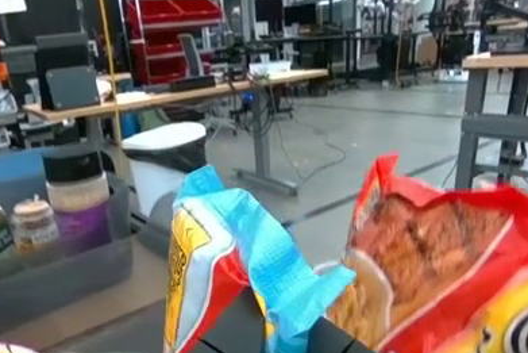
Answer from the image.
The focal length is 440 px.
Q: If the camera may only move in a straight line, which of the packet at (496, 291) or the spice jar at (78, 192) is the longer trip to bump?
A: The spice jar
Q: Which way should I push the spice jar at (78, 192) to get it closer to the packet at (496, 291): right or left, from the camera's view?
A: Right
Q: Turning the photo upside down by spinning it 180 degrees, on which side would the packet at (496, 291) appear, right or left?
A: Left
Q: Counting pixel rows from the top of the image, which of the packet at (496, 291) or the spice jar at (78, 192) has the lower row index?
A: The spice jar
